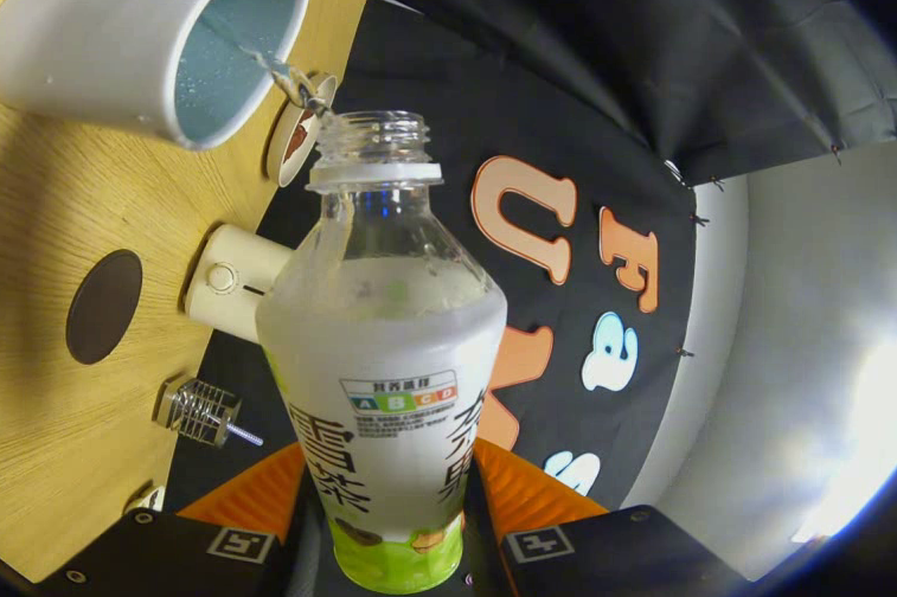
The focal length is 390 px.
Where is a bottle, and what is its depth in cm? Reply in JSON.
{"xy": [382, 308], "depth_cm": 7.3}
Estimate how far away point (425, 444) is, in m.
0.08
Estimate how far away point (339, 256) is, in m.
0.08
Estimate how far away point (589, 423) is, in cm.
82.3
